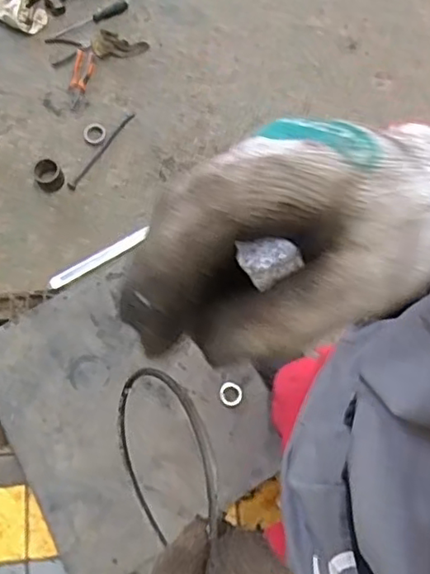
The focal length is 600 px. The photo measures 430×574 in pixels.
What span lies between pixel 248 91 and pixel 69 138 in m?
0.493

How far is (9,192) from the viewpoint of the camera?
4.985ft

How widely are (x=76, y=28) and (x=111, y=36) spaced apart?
0.102 meters

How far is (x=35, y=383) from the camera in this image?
1.409 metres

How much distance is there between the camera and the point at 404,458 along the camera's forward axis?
37.6 cm

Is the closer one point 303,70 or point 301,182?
point 301,182

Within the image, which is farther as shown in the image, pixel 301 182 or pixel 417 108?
pixel 417 108

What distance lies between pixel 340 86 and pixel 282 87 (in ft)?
0.509

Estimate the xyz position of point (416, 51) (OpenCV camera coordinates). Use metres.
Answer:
(0.552, -0.650, 1.617)

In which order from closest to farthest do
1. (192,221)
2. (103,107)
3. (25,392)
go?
(192,221) → (25,392) → (103,107)

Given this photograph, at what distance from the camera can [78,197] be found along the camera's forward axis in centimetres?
152.3

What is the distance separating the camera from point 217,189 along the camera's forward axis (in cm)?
18.6

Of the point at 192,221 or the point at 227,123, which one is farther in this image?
the point at 227,123

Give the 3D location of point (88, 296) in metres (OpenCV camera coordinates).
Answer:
(-0.314, 0.019, 1.467)

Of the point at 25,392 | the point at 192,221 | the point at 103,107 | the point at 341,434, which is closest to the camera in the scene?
the point at 192,221

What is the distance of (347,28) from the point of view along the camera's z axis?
5.437 feet

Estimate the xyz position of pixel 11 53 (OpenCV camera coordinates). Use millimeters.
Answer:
(-567, -653, 1585)

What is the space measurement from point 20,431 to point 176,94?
941 millimetres

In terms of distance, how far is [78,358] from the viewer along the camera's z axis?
4.743ft

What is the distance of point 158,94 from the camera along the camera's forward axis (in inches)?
62.19

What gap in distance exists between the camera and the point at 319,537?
476mm

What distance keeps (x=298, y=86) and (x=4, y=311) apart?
0.965 m

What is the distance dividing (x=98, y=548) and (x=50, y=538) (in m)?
0.106
